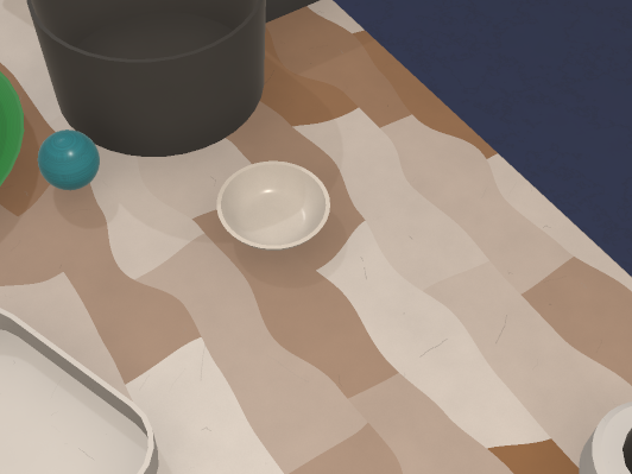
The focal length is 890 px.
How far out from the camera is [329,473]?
20.49 inches

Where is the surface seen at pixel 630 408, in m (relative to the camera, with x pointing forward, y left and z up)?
(0.515, -0.179, -0.098)

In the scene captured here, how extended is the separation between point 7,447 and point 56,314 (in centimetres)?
9.5

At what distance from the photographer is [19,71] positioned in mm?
714

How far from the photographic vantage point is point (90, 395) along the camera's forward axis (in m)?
0.541

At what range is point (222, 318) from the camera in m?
0.581

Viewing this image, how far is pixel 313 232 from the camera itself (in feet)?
1.971

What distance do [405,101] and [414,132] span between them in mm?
34

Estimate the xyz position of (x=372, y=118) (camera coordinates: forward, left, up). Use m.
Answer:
(0.696, -0.044, 0.092)

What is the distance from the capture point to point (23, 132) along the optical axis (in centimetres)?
64.6

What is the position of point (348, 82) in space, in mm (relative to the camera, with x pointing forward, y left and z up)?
(719, -26, 124)

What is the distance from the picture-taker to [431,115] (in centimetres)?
70.0

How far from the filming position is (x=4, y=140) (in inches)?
25.45

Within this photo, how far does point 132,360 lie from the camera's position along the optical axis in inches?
22.05
